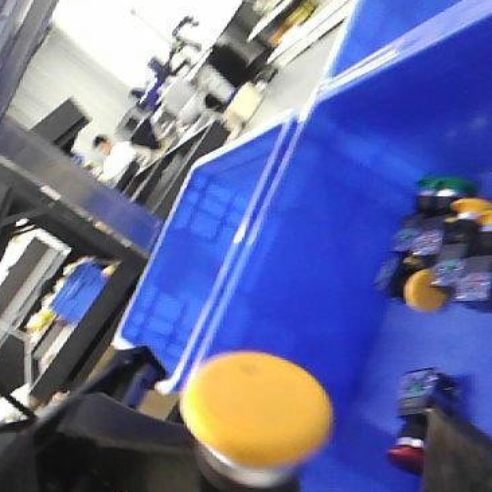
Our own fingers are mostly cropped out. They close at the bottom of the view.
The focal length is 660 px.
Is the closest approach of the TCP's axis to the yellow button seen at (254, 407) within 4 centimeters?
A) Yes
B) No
A
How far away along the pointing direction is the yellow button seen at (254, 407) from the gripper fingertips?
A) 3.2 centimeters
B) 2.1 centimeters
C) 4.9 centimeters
C
